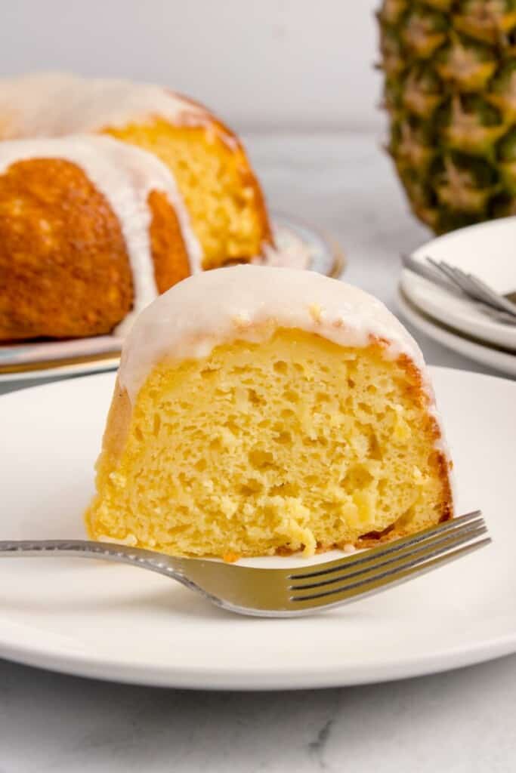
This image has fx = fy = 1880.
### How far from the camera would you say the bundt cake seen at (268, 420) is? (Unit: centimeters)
46.4 cm.

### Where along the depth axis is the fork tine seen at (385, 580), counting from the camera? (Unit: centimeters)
Approximately 42.4 cm.

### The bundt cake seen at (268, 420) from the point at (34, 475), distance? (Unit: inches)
It's about 2.6 in.

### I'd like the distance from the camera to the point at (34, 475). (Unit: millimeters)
Approximately 488 mm.

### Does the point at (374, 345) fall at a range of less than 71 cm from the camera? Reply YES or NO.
YES

